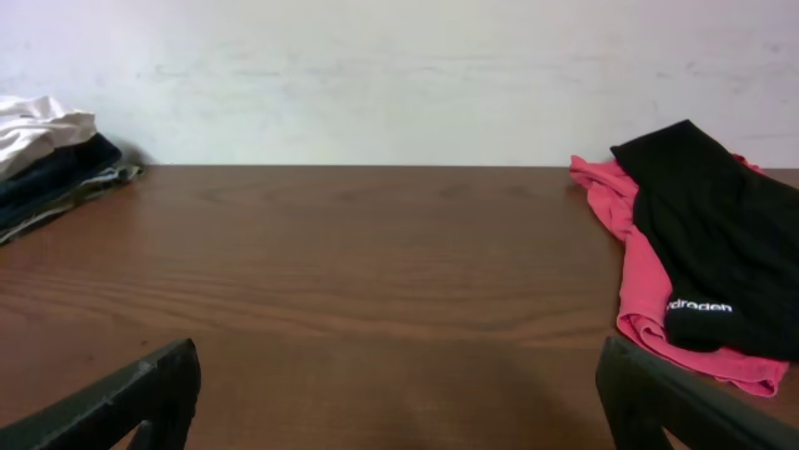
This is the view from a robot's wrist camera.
<question>how far ahead of the gripper tips is the cloth seen at (753, 373) along its axis
Report lengths in centimetres.</question>
<answer>13.4</answer>
<question>Tell me whether the cloth seen at (753, 373) is left or right of the end effector.</question>
<answer>right</answer>
<question>Robot, how far up or down in your own frame do you need to shift to line up with the cloth seen at (753, 373)? Report lengths in centimetres. Use signs: + is up.</question>
<answer>-13.3</answer>
